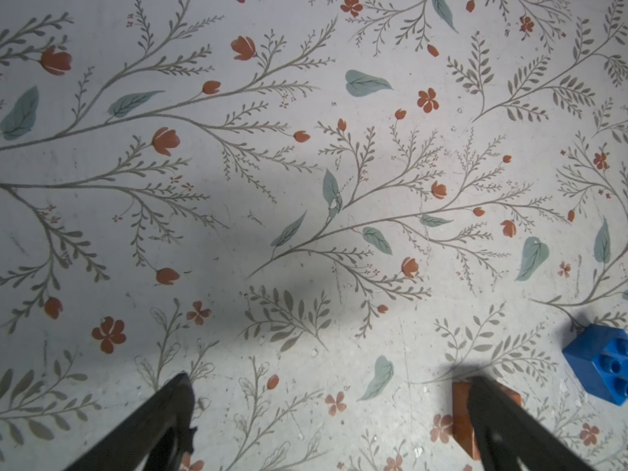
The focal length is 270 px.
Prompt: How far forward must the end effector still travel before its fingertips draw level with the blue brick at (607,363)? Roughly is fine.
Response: 0.05 m.

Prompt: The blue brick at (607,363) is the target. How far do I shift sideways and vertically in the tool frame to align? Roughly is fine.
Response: 0.16 m to the right / 0.05 m down.

